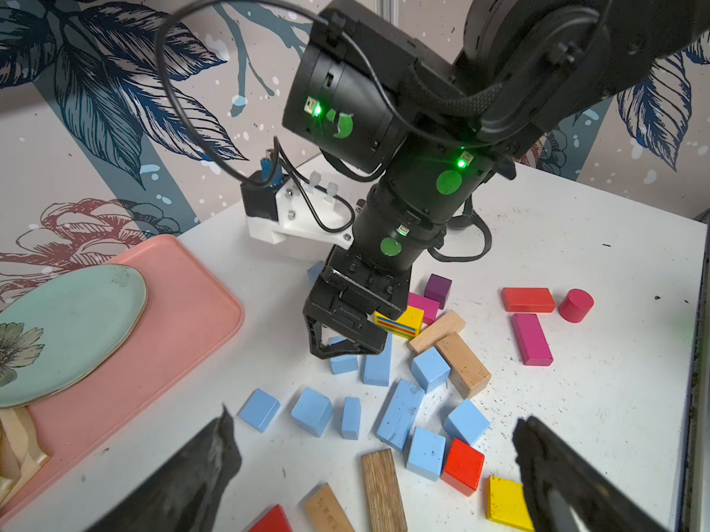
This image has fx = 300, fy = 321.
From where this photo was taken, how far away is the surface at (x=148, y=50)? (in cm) approximately 44.8 centimetres
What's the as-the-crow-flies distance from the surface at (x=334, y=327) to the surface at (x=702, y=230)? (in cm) approximately 64.2 centimetres
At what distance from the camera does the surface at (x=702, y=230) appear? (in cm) approximately 45.6 centimetres
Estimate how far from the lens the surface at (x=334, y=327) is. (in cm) approximately 21.7 centimetres
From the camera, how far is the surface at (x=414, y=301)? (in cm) approximately 39.7 centimetres
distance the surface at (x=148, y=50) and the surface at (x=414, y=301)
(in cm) approximately 51.1 centimetres
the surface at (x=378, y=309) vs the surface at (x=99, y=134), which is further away the surface at (x=99, y=134)
